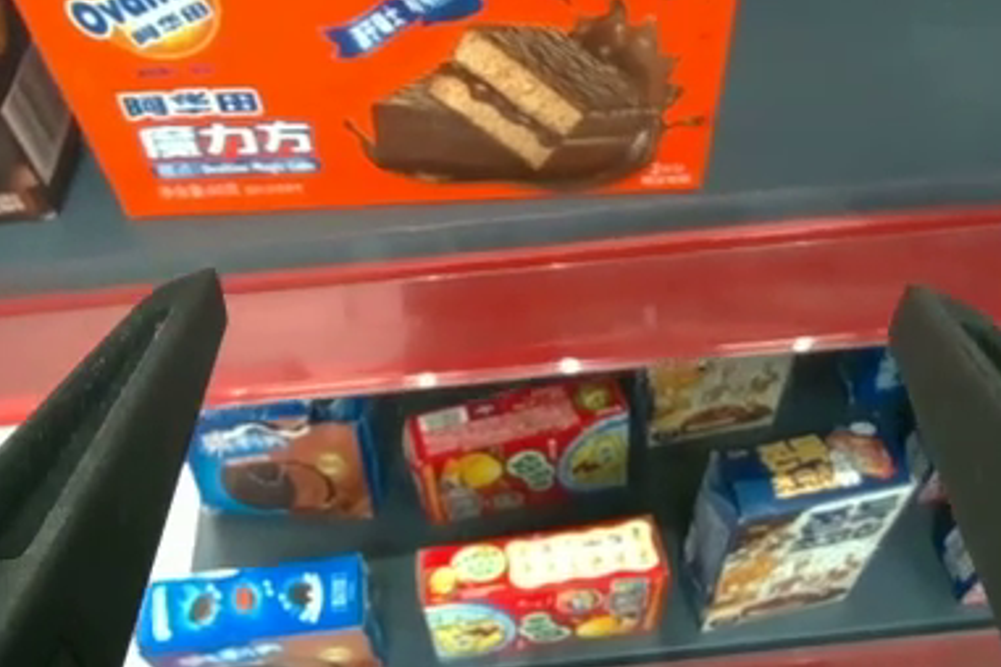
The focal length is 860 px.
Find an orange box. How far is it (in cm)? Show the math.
Position in the image: (361, 32)
Edges: (40, 45), (726, 45)
Span in pixels = 726 - 40 = 686 px
True span ≈ 16.4 cm
Distance from the camera = focal length × true span / span in pixels = 860 × 16.4 / 686 = 20.6 cm
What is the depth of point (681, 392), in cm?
57.9
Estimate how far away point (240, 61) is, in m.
0.205
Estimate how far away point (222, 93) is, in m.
0.213
